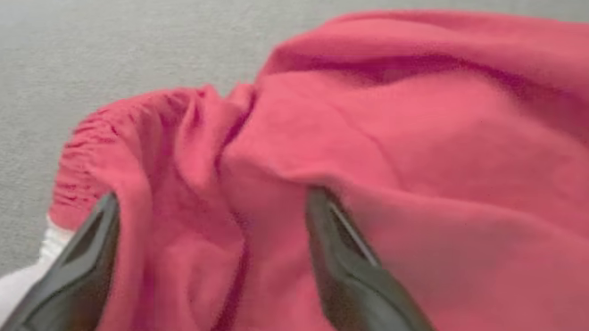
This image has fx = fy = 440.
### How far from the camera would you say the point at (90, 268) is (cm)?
7.7 cm

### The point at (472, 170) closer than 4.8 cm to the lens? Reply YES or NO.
NO

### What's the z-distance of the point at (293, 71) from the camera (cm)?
15.9 cm

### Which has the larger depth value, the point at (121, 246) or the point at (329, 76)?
The point at (329, 76)

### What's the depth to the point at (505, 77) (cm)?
13.7 cm

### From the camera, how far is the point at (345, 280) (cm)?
8.2 cm

